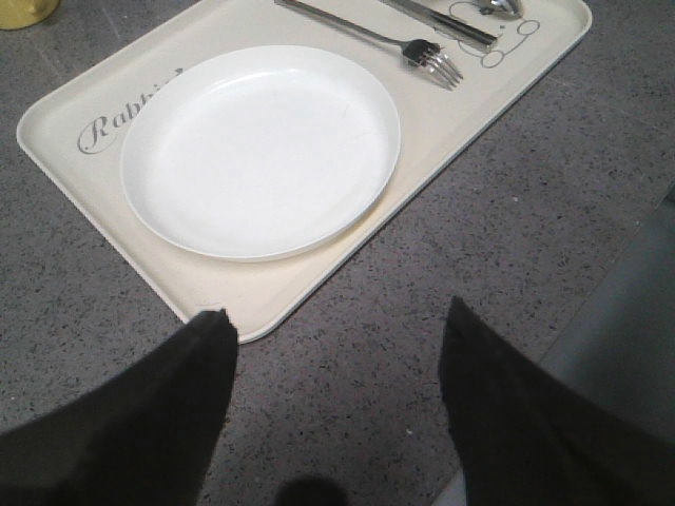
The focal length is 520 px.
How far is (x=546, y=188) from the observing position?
32.6 cm

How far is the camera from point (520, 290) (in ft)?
0.953

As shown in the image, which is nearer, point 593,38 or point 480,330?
point 480,330

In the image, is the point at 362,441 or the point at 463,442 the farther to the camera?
the point at 362,441

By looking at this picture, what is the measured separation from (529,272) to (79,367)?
10.13 inches

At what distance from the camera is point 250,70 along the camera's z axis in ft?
1.285

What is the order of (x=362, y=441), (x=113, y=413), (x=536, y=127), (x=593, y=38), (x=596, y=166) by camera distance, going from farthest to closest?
(x=593, y=38) > (x=536, y=127) > (x=596, y=166) > (x=362, y=441) > (x=113, y=413)

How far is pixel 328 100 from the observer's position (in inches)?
14.86

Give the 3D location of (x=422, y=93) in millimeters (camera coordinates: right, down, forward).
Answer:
(61, -100, 379)

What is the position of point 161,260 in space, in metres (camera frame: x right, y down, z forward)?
(-0.107, 0.019, 0.316)

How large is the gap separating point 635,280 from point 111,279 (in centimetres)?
30.4

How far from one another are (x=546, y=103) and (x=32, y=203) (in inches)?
14.22

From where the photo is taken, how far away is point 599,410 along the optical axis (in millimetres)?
78

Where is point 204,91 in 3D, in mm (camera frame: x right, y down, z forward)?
(-99, -103, 385)

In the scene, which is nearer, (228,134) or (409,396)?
(409,396)

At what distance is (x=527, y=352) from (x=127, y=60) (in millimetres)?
368

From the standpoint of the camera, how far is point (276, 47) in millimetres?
389

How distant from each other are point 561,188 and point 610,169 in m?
0.035

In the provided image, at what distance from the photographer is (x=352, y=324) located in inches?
11.33

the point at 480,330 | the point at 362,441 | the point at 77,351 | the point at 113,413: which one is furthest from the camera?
the point at 77,351

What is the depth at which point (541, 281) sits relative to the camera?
0.292 meters

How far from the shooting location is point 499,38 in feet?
1.325
